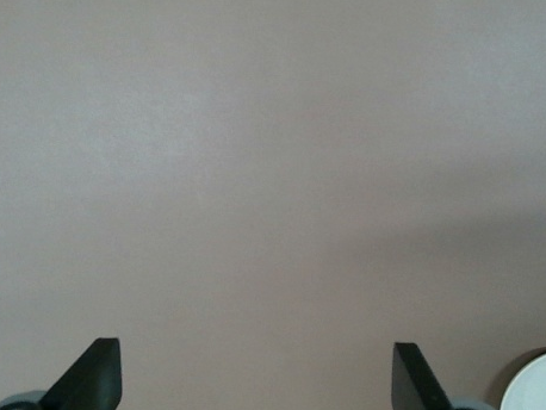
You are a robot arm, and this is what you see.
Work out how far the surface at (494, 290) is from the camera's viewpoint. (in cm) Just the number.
61.0
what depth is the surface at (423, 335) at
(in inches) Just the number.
24.5
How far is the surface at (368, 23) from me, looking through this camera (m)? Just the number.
0.573
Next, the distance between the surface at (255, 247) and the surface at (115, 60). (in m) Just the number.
0.302
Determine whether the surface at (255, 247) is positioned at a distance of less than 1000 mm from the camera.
Yes.
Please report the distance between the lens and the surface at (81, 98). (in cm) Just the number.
59.8
